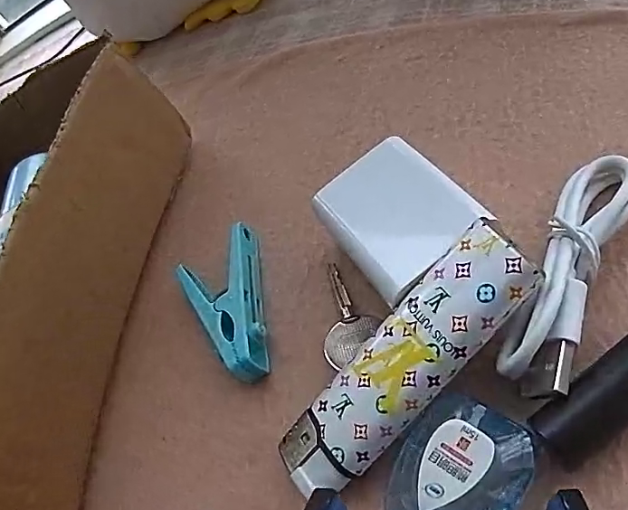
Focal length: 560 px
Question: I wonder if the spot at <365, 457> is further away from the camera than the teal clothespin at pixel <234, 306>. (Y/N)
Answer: N

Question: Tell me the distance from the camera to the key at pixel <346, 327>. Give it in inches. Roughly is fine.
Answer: 6 in

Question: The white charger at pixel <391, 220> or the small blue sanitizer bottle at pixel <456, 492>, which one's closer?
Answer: The small blue sanitizer bottle

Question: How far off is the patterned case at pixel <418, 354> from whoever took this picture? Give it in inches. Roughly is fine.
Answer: 5 in

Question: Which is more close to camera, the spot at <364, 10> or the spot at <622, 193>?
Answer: The spot at <622, 193>

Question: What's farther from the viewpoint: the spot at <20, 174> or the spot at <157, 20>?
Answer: The spot at <157, 20>

